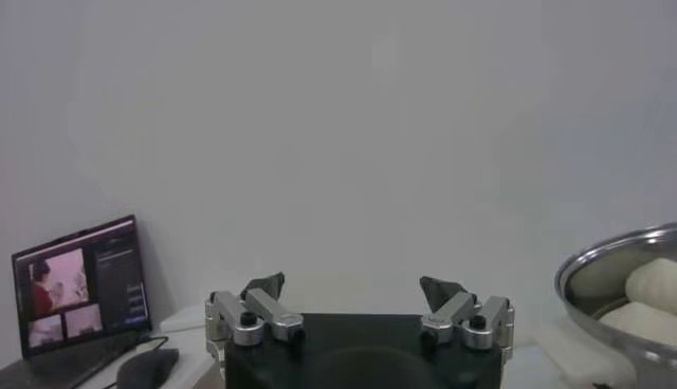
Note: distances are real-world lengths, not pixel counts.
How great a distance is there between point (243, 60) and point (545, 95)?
56.1 cm

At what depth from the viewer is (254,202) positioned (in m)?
0.714

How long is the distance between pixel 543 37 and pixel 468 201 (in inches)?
11.84

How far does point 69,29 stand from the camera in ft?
2.526

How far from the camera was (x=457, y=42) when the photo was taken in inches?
23.93

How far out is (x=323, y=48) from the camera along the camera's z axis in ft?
2.159

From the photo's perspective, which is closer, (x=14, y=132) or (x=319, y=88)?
(x=319, y=88)

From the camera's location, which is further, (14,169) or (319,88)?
(14,169)

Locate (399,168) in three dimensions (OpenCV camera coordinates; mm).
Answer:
(110, -51, 648)

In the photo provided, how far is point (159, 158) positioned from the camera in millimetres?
749

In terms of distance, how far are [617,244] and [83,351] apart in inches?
36.37

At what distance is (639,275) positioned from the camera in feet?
1.287

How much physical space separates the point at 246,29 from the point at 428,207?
49.8 cm

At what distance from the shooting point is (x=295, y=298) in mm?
714

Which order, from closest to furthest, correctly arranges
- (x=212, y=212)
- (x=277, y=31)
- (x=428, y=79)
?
(x=428, y=79) → (x=277, y=31) → (x=212, y=212)

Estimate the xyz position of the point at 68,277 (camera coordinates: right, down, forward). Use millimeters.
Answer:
(-612, 183, 775)

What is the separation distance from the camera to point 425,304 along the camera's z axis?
662 millimetres
